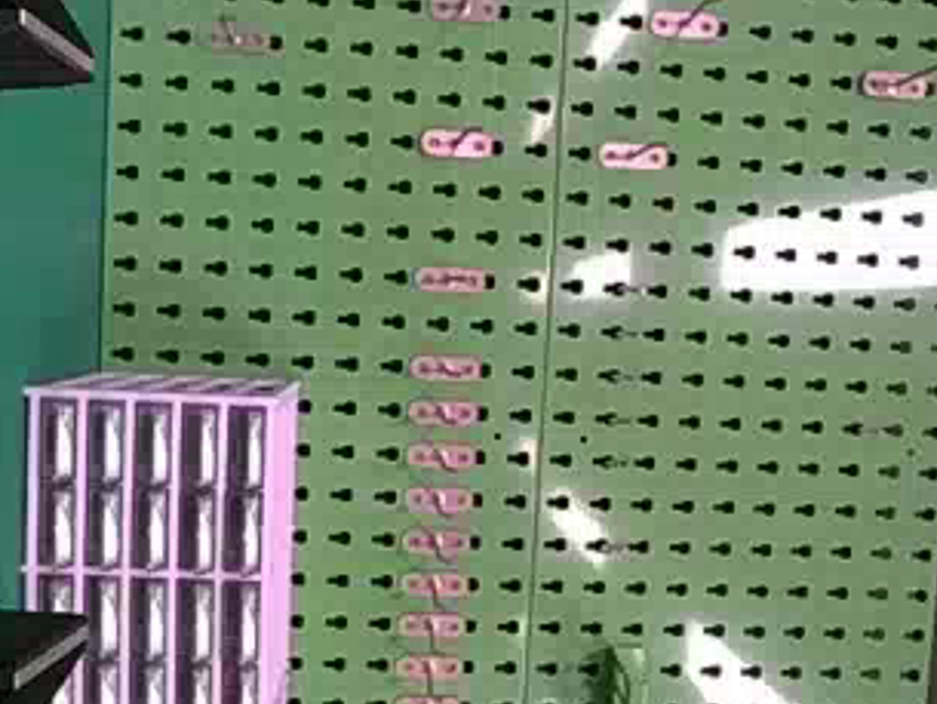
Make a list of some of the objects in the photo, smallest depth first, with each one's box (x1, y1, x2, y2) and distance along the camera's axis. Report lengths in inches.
- pink pegboard hook: [421, 126, 501, 160], 28.9 in
- pink pegboard hook: [599, 141, 673, 172], 29.2 in
- pink pegboard hook: [412, 357, 482, 381], 29.4 in
- pink pegboard hook: [409, 400, 482, 427], 29.6 in
- pink pegboard hook: [409, 440, 479, 473], 29.7 in
- pink pegboard hook: [406, 486, 476, 516], 29.8 in
- pink pegboard hook: [402, 526, 473, 566], 29.9 in
- pink pegboard hook: [402, 572, 470, 609], 30.0 in
- pink pegboard hook: [399, 612, 464, 639], 30.2 in
- pink pegboard hook: [396, 655, 464, 695], 30.3 in

